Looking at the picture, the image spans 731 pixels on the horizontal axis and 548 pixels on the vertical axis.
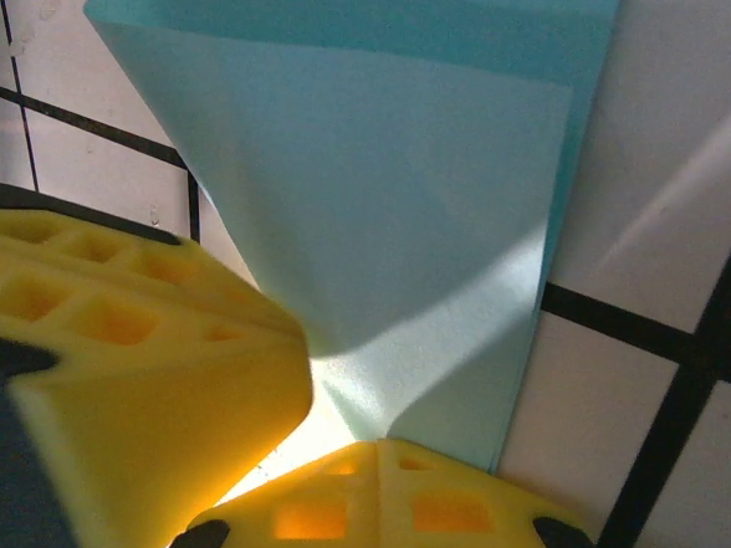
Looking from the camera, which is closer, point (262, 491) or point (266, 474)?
point (262, 491)

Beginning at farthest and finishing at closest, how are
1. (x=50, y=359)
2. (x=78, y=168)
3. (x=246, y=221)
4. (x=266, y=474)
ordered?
1. (x=78, y=168)
2. (x=266, y=474)
3. (x=246, y=221)
4. (x=50, y=359)

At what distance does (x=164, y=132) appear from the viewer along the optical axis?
4.47 inches

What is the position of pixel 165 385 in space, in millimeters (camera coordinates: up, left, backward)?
(-14, 26, -63)

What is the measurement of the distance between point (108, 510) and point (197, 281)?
38mm

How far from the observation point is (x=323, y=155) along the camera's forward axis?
80 mm

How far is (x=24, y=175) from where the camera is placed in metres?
0.181

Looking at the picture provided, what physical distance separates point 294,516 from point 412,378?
28 millimetres

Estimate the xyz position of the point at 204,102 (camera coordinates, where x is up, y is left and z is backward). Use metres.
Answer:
(0.034, 0.032, -0.097)

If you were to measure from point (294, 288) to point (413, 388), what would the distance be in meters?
0.029

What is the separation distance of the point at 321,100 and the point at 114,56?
0.215 ft

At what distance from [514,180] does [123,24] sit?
9.5 cm

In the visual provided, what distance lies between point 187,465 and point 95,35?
110 millimetres

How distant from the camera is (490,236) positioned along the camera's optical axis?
0.065m

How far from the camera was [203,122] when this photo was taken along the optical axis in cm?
9.8

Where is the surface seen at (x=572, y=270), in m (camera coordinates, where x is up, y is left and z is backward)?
(0.000, -0.026, -0.061)

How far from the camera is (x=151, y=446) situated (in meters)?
0.063

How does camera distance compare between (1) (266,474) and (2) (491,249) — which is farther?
(1) (266,474)

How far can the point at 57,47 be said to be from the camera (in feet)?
0.450

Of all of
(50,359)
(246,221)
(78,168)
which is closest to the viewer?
(50,359)

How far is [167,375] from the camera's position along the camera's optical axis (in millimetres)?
62

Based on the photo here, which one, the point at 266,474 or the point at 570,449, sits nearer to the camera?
the point at 570,449

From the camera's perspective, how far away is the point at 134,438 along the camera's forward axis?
0.201 ft
